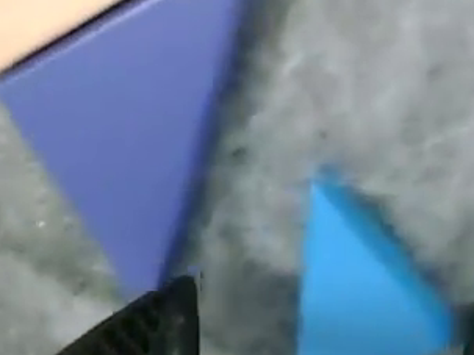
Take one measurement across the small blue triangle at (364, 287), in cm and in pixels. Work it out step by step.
Actual size ≈ 2.5 cm
Edge pixels: (298, 286), (441, 290)
Size in pixels = √((441 − 298)² + (290 − 286)²) = 143 px
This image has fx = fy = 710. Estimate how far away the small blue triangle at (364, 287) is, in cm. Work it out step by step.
Distance from the camera = focal length × actual size ÷ size in pixels = 710 × 2.5 ÷ 143 = 12.4 cm
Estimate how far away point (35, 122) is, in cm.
11.4
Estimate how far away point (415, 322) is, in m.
0.115
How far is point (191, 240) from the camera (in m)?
0.125
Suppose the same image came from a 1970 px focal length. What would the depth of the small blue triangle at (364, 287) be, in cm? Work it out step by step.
Distance from the camera = focal length × actual size ÷ size in pixels = 1970 × 2.5 ÷ 143 = 34.4 cm
